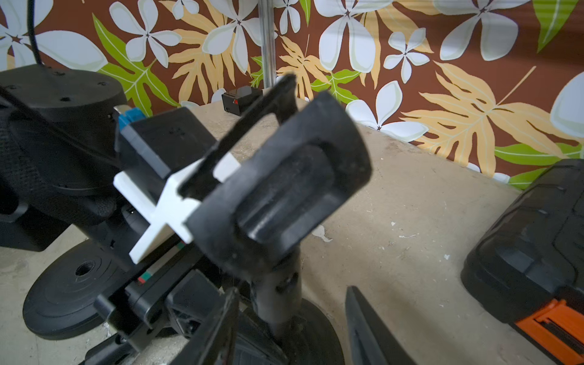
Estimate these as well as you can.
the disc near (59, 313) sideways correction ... Left 9.1 inches
